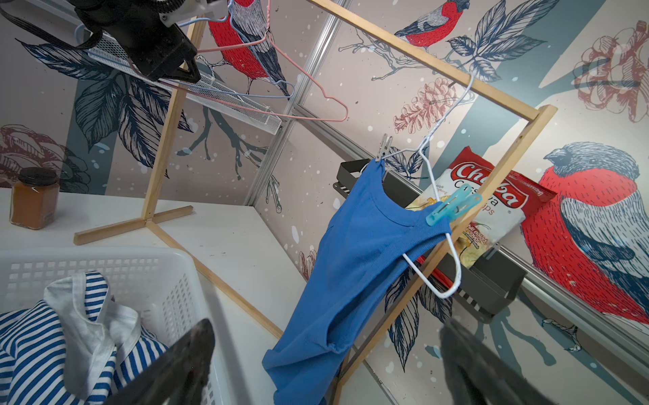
The lateral correction needed for the teal clothespin at 463,200 is to the right.
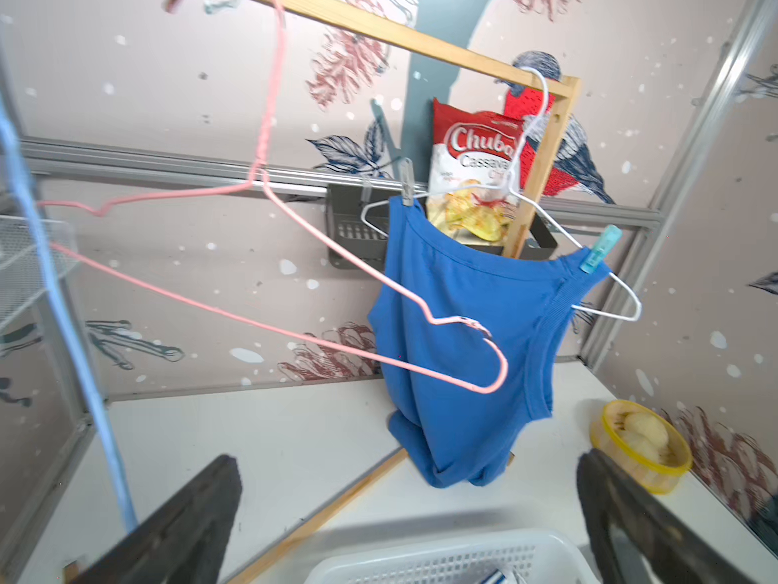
The lateral correction needed for the teal clothespin at 609,237 is to the right.
